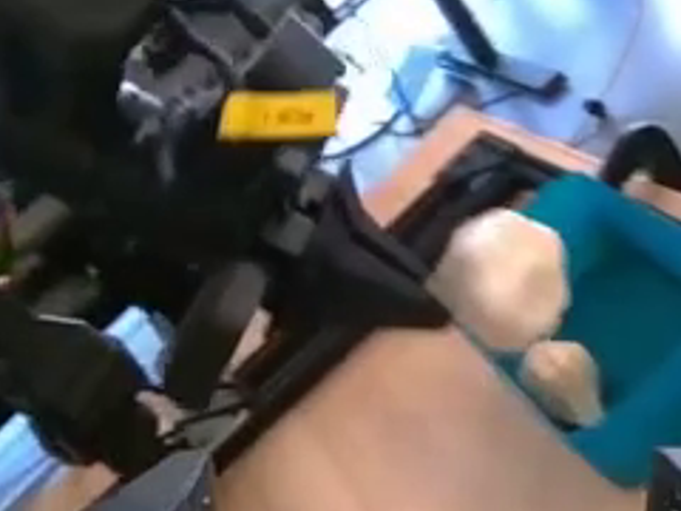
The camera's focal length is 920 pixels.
### Quick one: the whitish garlic bulb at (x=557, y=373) narrower than 0.03 m? (yes/no)
no

### which way does the whitish garlic bulb need to move to get to the blue basket at (x=665, y=313)? left or right?
right

